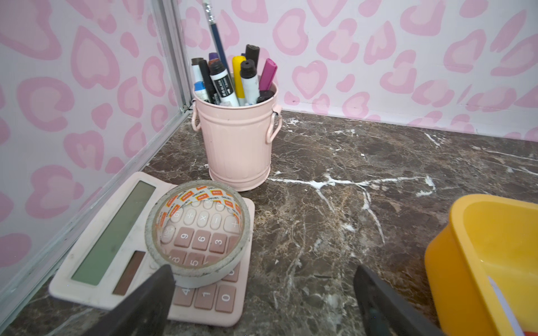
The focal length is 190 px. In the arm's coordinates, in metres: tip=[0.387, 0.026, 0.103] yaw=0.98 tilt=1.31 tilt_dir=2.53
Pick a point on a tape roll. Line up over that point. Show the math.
Tape roll: pixel (197, 233)
Where the gripper would land: (256, 321)
Error right in the picture ≈ -0.061 m
Error up in the picture ≈ 0.063 m
Picture right, in the arm's axes = (cos(yaw), sin(yaw)) = (cos(0.98), sin(0.98)) = (0.557, 0.830)
Picture up, in the arm's axes = (-sin(yaw), cos(yaw)) = (-0.830, 0.557)
Move = error right * picture right + error up * picture up = -0.061 * (0.557, 0.830) + 0.063 * (-0.830, 0.557) = (-0.086, -0.016) m
Target = tip + move = (0.387, 0.026) + (-0.086, -0.016) = (0.301, 0.010) m
Distance to move = sqrt((-0.086)^2 + (-0.016)^2) = 0.087 m
Lined up to begin with (within 0.02 m)? 0.087 >= 0.02, so no
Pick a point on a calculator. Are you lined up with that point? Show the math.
Calculator: pixel (116, 247)
Where the gripper would land: (256, 321)
Error right in the picture ≈ -0.127 m
Error up in the picture ≈ 0.044 m
Picture right, in the arm's axes = (cos(yaw), sin(yaw)) = (cos(0.98), sin(0.98)) = (0.557, 0.830)
Picture up, in the arm's axes = (-sin(yaw), cos(yaw)) = (-0.830, 0.557)
Move = error right * picture right + error up * picture up = -0.127 * (0.557, 0.830) + 0.044 * (-0.830, 0.557) = (-0.107, -0.081) m
Target = tip + move = (0.387, 0.026) + (-0.107, -0.081) = (0.280, -0.055) m
Distance to move = sqrt((-0.107)^2 + (-0.081)^2) = 0.134 m
Lined up (within 0.02 m)? 0.134 >= 0.02, so no
